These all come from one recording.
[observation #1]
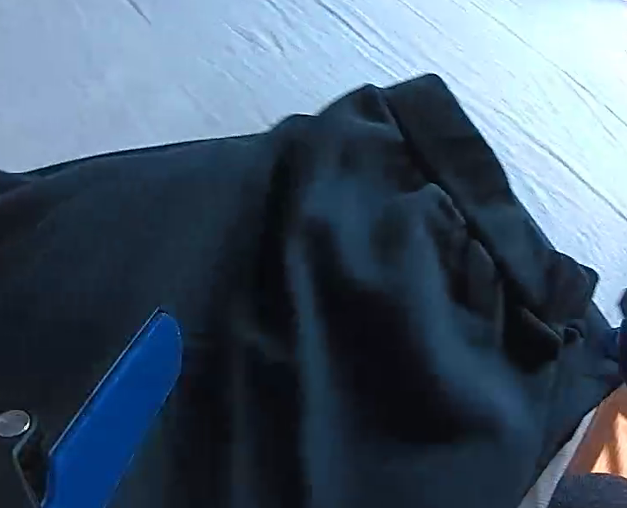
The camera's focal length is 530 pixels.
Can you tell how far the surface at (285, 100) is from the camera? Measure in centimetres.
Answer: ~33 cm.
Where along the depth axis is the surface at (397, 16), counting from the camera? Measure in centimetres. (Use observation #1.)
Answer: ~44 cm.
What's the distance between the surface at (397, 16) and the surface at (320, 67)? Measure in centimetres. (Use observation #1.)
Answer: ~13 cm.
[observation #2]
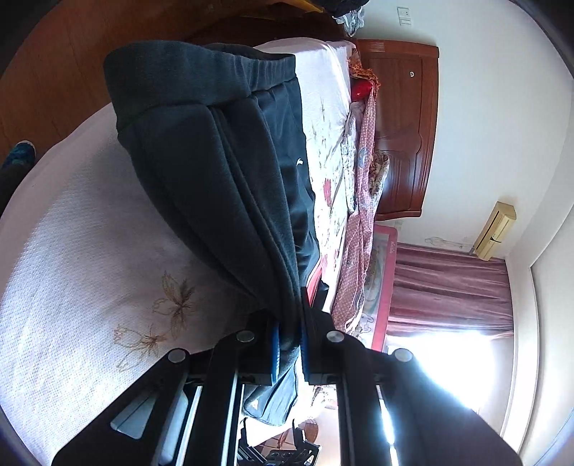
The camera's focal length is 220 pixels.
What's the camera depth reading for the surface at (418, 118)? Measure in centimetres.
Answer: ~130 cm.
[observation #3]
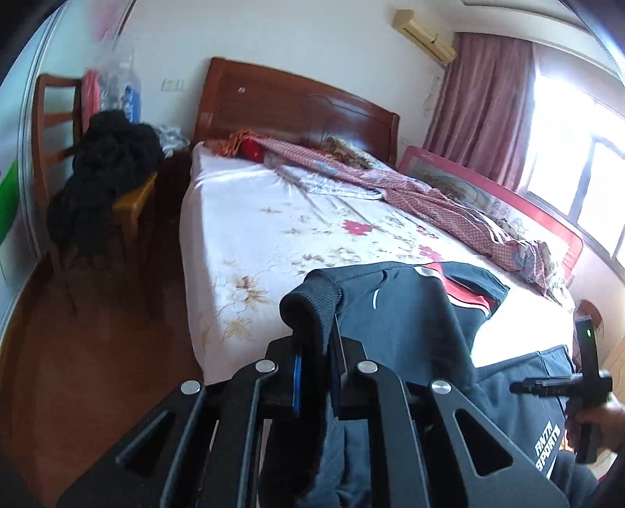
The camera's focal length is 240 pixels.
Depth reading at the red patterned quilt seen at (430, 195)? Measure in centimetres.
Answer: ~109 cm.
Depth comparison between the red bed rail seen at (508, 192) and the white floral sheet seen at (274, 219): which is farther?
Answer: The red bed rail.
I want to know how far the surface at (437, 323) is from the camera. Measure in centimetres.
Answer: ~28 cm.
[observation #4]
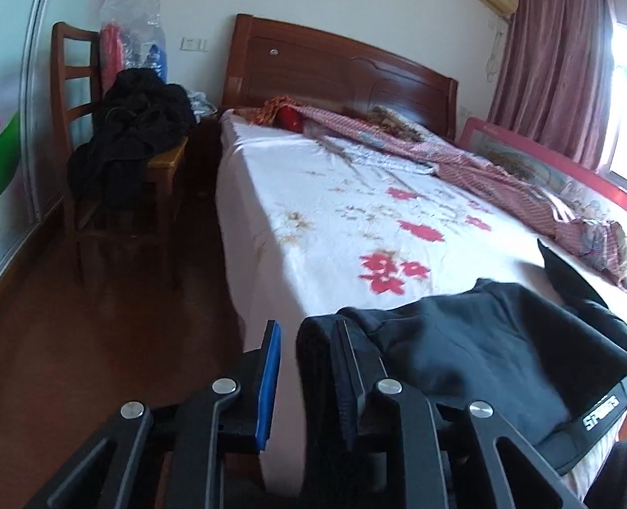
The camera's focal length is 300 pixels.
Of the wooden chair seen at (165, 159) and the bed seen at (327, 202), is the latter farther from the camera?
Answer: No.
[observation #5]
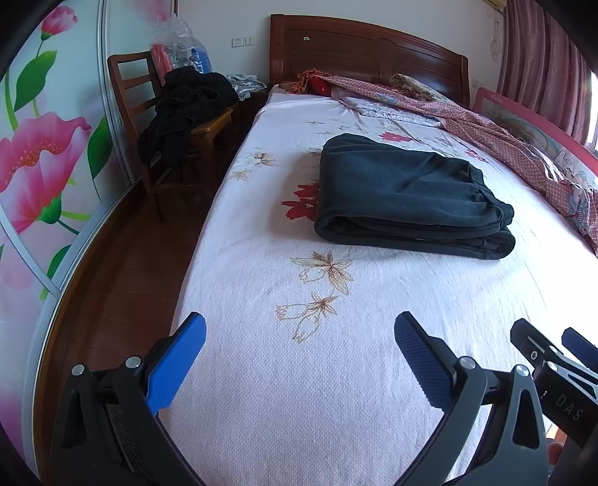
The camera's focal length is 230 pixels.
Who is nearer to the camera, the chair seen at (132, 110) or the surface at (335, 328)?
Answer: The surface at (335, 328).
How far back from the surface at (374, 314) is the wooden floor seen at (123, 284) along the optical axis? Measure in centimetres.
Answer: ~59 cm.
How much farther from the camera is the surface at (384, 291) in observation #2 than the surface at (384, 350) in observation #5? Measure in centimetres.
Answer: 159 cm.
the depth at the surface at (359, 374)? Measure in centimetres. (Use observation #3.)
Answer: ~7 cm.
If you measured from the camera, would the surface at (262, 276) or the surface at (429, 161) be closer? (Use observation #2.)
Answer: The surface at (262, 276).
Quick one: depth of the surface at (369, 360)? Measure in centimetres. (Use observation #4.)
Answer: ~10 cm.
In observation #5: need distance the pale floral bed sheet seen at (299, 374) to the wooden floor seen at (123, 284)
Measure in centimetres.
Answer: ~98 cm.
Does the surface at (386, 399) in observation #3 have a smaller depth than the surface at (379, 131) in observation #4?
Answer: Yes.
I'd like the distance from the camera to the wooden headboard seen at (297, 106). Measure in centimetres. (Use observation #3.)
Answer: ~149 cm.
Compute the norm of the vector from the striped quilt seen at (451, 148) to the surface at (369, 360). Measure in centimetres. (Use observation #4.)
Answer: ~145 cm.
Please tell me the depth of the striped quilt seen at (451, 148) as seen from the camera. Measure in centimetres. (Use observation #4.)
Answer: ~128 cm.
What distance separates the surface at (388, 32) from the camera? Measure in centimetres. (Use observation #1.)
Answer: ~42 cm.
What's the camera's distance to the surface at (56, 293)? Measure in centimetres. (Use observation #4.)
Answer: ~78 cm.
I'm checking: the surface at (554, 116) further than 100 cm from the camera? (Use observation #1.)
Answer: No.
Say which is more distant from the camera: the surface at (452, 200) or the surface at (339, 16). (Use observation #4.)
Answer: The surface at (339, 16).
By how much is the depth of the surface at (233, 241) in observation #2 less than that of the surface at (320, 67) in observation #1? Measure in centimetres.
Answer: 27 cm.
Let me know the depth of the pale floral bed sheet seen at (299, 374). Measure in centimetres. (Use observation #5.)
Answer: ~15 cm.
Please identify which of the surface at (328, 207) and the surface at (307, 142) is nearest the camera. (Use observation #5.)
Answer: The surface at (328, 207).
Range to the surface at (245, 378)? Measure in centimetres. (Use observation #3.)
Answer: ~7 cm.
